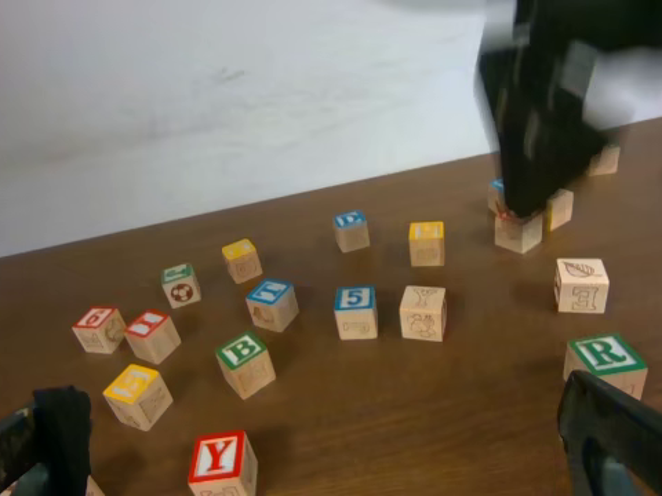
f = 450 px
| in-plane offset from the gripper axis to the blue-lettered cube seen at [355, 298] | Right by 3.5 cm, then down by 11.7 cm |
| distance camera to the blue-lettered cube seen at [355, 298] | 35.1 cm |
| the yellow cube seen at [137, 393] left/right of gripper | Left |
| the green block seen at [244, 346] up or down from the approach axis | Down |
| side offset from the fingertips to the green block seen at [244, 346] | Left by 4.8 cm |
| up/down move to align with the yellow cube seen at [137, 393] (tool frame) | Down by 15.2 cm |
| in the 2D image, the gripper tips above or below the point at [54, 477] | Above |
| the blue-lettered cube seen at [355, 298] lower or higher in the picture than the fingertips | Higher |
